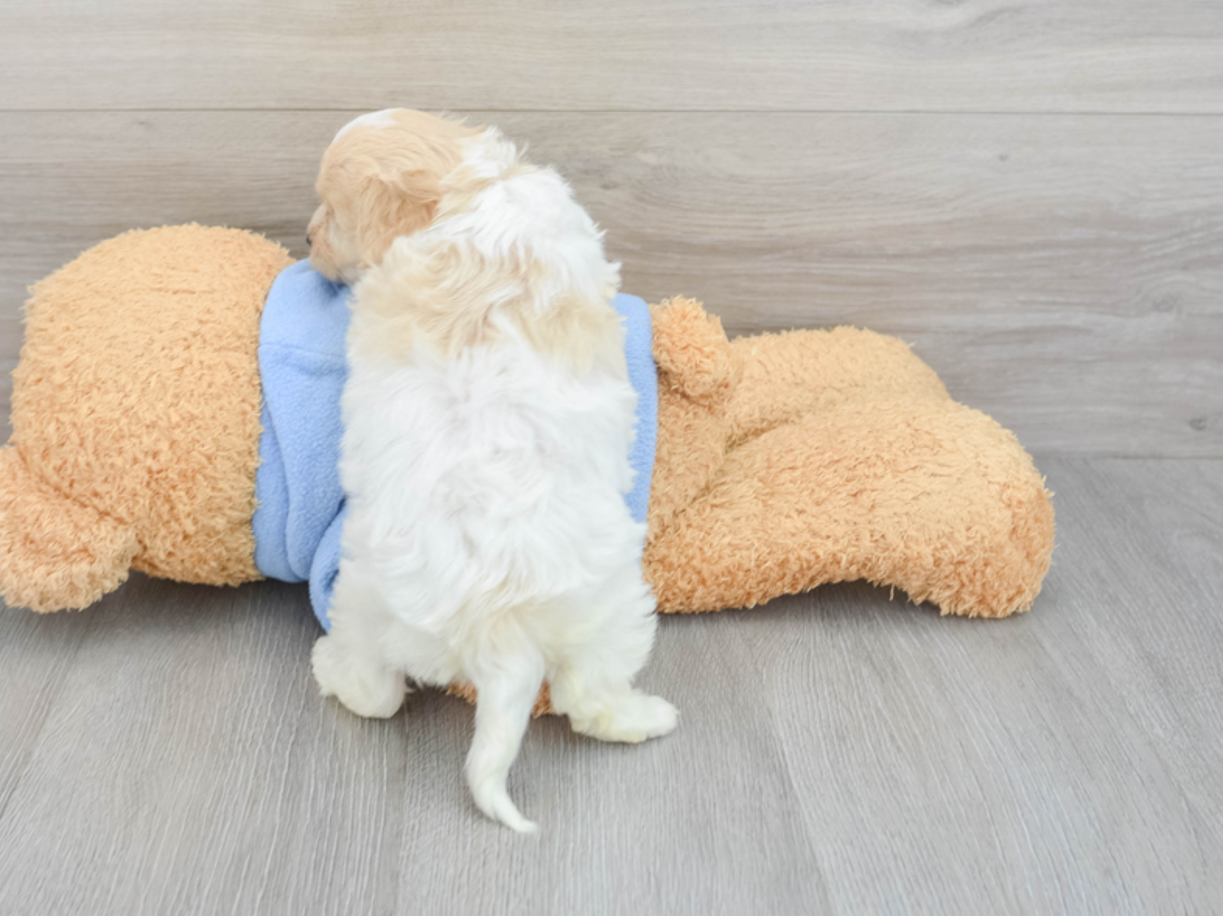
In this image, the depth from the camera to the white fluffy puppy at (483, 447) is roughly 513 millimeters.
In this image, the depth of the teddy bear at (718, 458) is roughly 650 millimeters.
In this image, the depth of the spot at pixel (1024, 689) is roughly 598 millimeters.
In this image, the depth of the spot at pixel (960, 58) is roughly 681 millimeters.
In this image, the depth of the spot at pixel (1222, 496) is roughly 745 millimeters.
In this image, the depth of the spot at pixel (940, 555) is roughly 625 millimeters.
